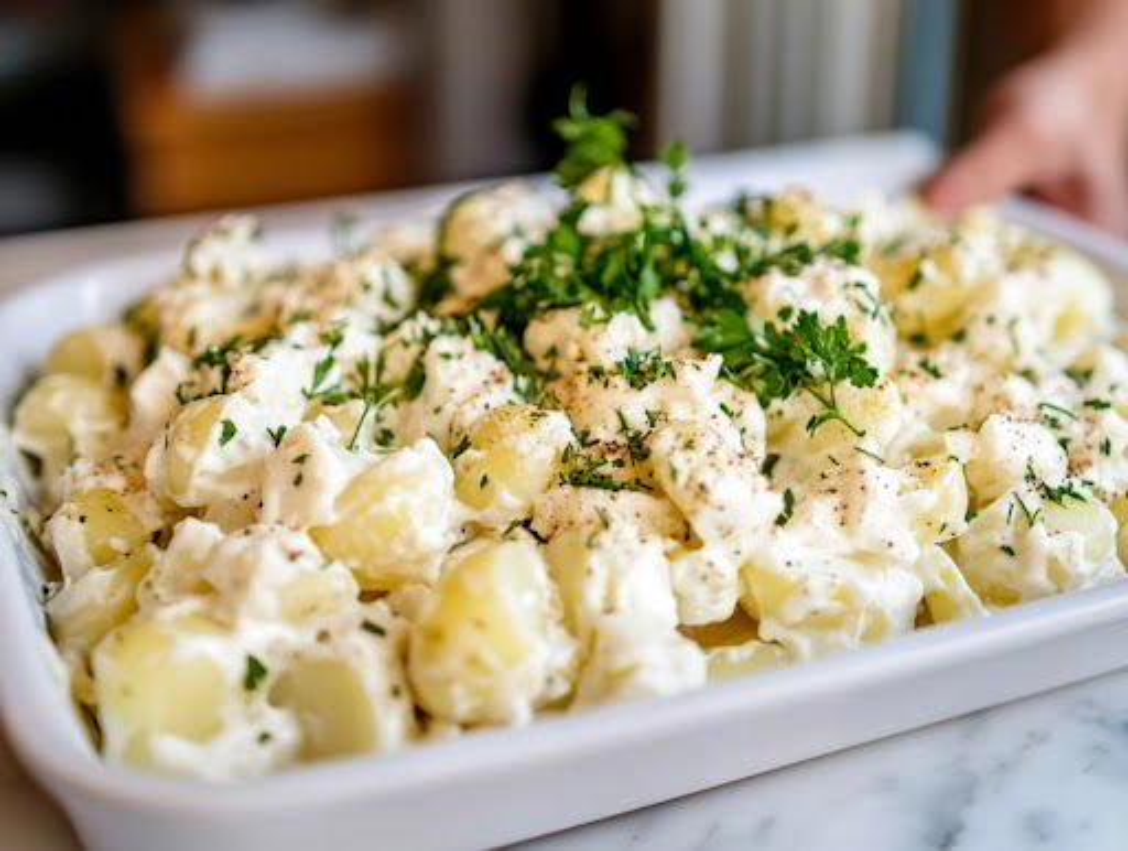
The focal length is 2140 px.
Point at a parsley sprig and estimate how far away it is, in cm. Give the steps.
Pixel: (789, 360)
Edges: (699, 331), (873, 382)
Size in the image = √((873 - 699)² + (382 - 331)²) = 181 px
Physical size ≈ 3.9 cm
Distance = focal length · physical size / size in the image = 2140 · 3.9 / 181 = 46.1 cm
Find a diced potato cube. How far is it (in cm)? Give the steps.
Pixel: (492, 638)
Edges: (470, 722), (514, 543)
Size in the image = √((514 - 470)² + (722 - 543)²) = 184 px
Physical size ≈ 3.3 cm
Distance = focal length · physical size / size in the image = 2140 · 3.3 / 184 = 38.4 cm
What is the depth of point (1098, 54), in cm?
64.5
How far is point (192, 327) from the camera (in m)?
0.507
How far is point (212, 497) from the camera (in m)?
0.435
